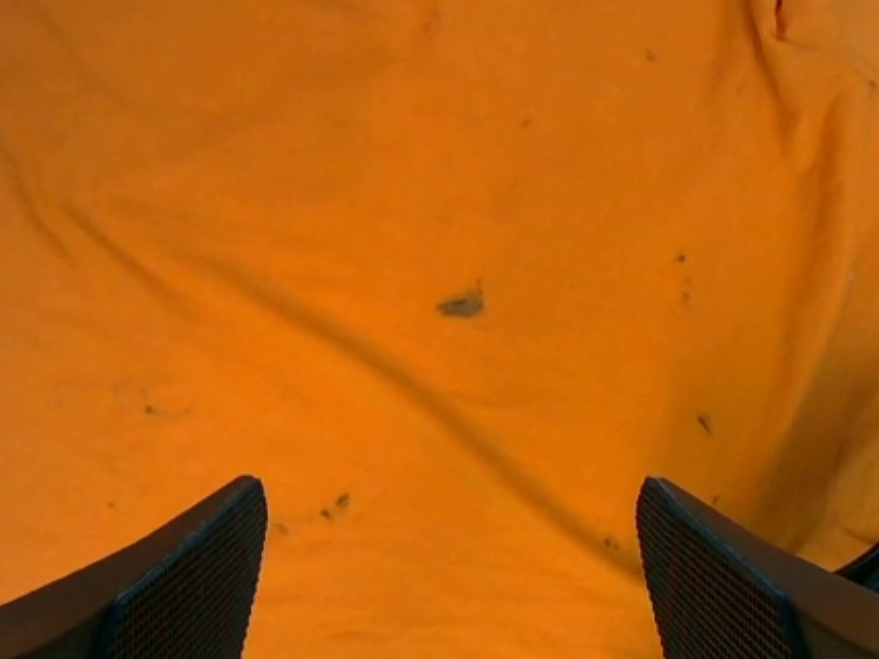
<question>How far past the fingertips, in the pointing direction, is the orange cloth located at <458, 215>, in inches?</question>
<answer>7.8</answer>
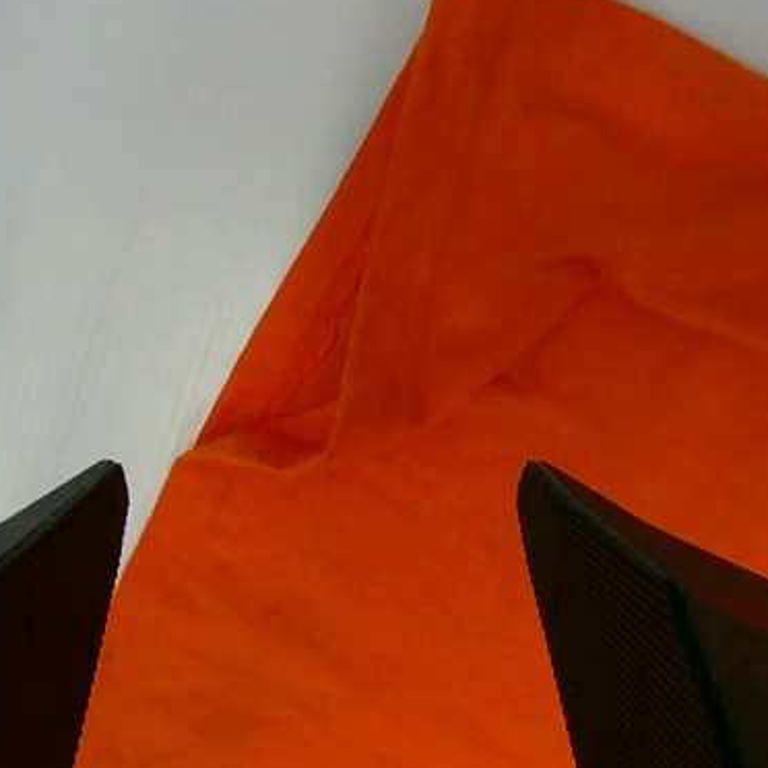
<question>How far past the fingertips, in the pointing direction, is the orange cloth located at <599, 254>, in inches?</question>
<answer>3.4</answer>
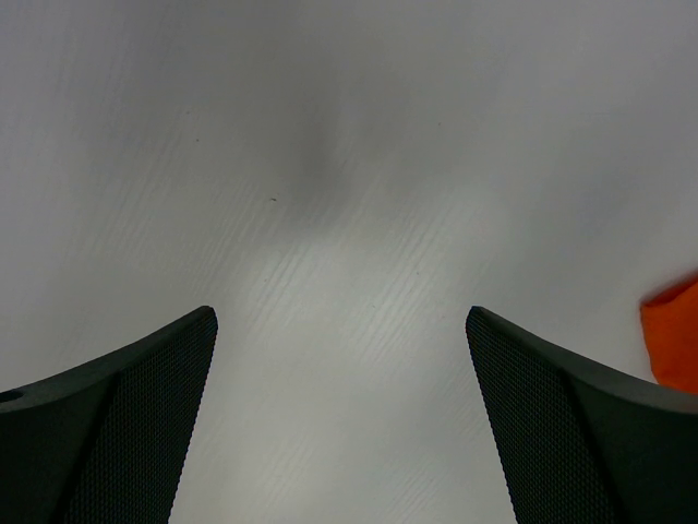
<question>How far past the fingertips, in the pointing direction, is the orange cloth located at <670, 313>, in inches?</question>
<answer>2.2</answer>
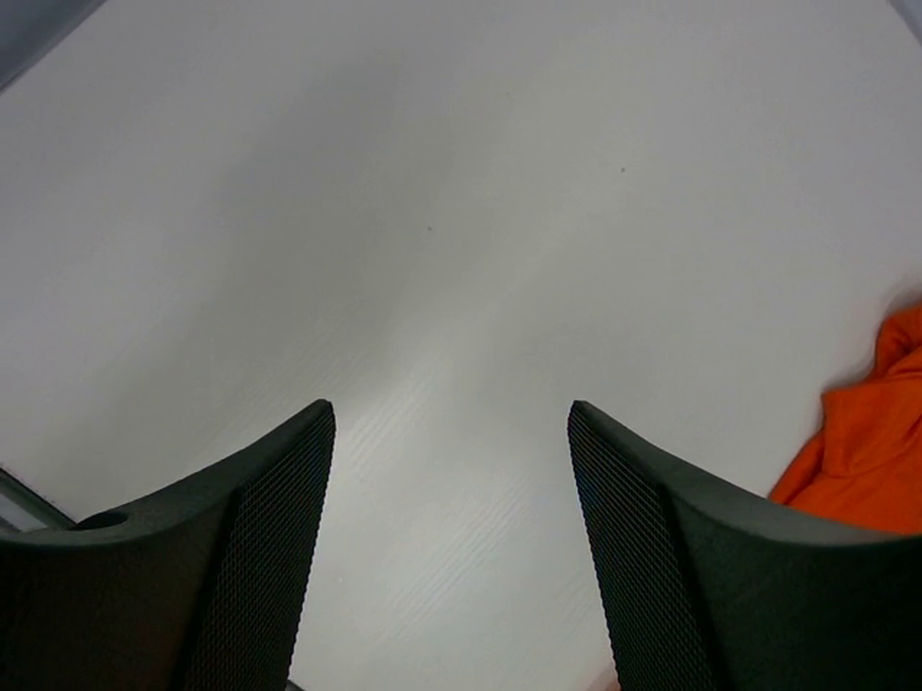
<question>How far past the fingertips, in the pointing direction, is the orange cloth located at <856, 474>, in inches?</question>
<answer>5.0</answer>
